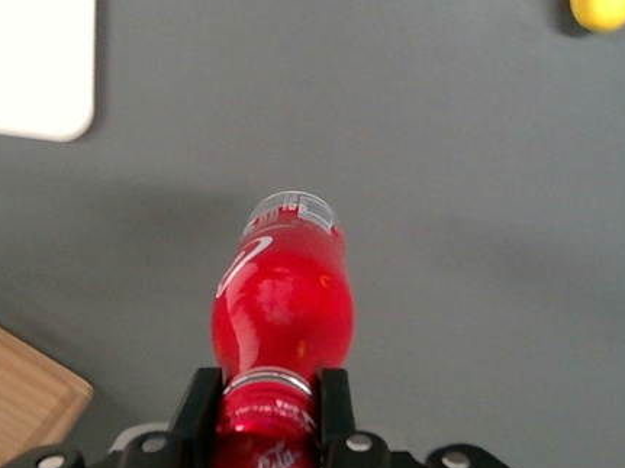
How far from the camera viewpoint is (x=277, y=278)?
0.177 m

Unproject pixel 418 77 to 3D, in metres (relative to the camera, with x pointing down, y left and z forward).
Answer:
(-0.139, -0.093, 0.491)

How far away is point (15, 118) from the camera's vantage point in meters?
0.502

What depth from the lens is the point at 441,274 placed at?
54.9 centimetres

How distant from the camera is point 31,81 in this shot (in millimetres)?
492

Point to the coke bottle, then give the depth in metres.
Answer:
(279,312), 0.168 metres

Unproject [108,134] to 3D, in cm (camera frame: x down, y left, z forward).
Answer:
(-9.3, 19.0, 50.9)

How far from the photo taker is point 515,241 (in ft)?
1.764

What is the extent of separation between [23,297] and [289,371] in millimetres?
509

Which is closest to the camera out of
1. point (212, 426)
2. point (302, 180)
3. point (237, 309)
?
point (212, 426)

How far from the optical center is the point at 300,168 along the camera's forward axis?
1.698 feet

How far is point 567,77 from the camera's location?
48.9cm

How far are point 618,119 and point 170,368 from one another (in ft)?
1.624

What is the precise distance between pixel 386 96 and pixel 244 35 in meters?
0.136

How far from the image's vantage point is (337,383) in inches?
5.54

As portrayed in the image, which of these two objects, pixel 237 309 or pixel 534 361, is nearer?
pixel 237 309

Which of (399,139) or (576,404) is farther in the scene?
(576,404)

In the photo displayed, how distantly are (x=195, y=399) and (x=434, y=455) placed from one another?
0.057m
